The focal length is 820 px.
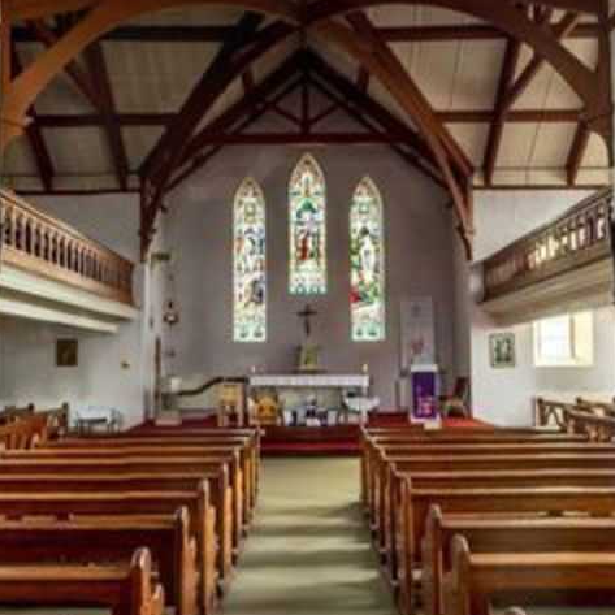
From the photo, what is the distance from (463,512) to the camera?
3.95 m

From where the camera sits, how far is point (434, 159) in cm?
1374

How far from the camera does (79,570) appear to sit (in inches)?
106

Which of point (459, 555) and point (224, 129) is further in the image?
point (224, 129)

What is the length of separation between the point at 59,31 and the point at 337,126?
6.25m

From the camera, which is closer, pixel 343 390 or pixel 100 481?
pixel 100 481

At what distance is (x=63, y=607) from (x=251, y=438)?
356cm

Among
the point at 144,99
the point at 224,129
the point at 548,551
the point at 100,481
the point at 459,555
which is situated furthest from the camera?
the point at 224,129

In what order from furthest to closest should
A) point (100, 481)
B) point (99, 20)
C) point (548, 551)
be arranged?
point (99, 20) > point (100, 481) > point (548, 551)

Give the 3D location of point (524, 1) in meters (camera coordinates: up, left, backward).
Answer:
(2.89, -2.05, -7.86)

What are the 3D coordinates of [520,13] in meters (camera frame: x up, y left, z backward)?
(2.79, -2.03, -7.91)

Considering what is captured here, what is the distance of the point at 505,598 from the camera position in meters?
4.14

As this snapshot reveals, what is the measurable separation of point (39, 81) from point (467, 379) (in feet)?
29.2

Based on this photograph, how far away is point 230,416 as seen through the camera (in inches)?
493

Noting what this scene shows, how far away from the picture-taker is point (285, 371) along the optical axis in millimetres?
15683

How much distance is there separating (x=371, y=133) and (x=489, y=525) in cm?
1262

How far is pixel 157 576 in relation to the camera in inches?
141

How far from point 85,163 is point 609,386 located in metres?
9.45

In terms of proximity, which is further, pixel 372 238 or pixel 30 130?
pixel 372 238

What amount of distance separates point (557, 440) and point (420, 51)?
249 inches

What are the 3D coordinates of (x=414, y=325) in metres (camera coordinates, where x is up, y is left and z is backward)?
(-0.35, -2.03, -15.73)

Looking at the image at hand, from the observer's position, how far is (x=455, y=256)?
15358mm

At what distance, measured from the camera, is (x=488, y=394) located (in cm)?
1360
